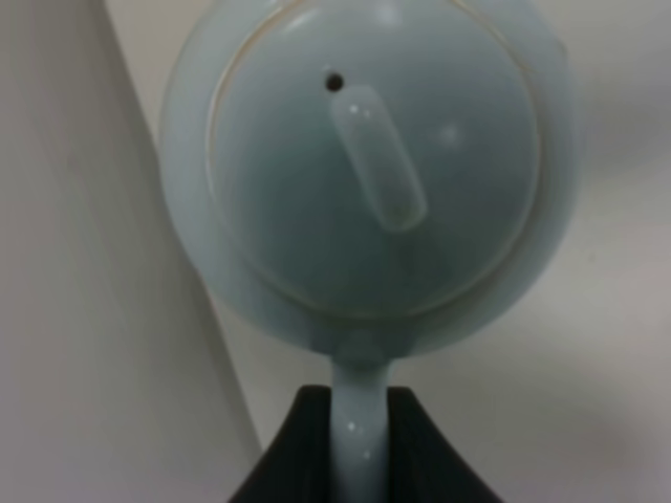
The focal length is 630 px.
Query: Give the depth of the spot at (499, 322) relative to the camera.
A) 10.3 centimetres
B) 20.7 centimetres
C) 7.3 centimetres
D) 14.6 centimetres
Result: B
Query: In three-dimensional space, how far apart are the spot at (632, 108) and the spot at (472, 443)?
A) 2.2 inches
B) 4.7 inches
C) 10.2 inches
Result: B
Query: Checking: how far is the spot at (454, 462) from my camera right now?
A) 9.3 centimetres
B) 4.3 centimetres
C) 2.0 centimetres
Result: A
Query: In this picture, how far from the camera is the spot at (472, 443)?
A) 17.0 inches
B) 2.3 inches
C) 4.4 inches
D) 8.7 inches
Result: D
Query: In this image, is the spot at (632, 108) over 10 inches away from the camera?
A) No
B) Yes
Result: A
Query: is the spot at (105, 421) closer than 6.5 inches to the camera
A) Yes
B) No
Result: B
